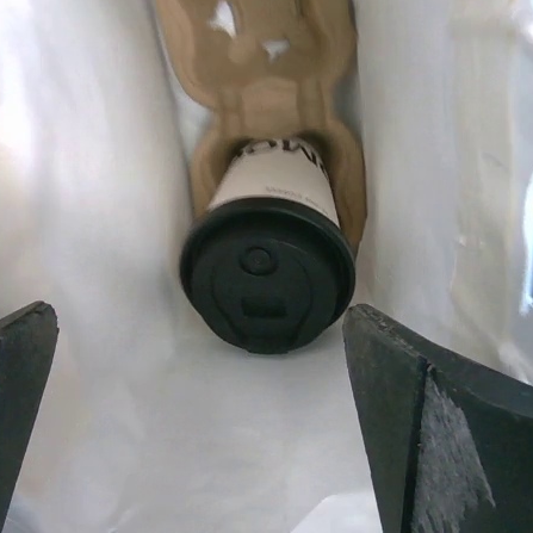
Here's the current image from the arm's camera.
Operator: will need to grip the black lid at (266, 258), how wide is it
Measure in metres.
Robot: 0.080 meters.
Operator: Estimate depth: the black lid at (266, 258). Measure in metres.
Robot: 0.244 meters.
